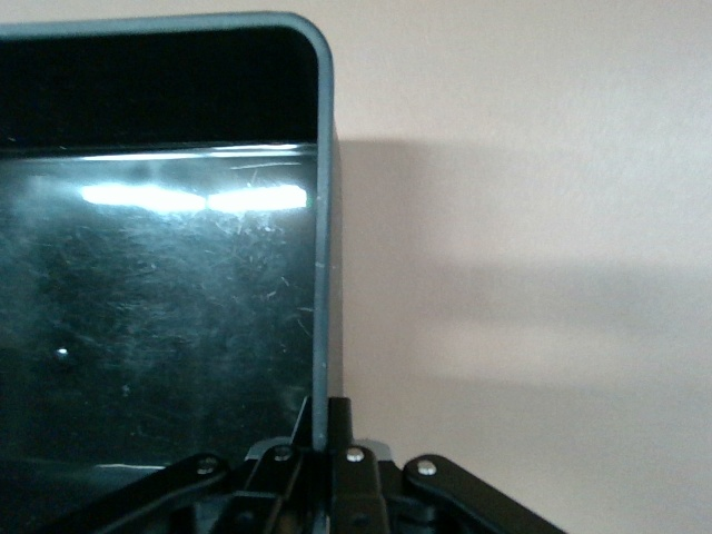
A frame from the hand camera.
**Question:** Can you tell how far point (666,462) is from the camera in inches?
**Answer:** 9.0 inches.

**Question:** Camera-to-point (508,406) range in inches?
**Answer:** 9.0 inches.

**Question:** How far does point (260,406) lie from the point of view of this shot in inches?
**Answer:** 8.9 inches.

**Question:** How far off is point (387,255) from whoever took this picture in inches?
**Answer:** 8.7 inches.

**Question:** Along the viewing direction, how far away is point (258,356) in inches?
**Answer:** 8.9 inches.

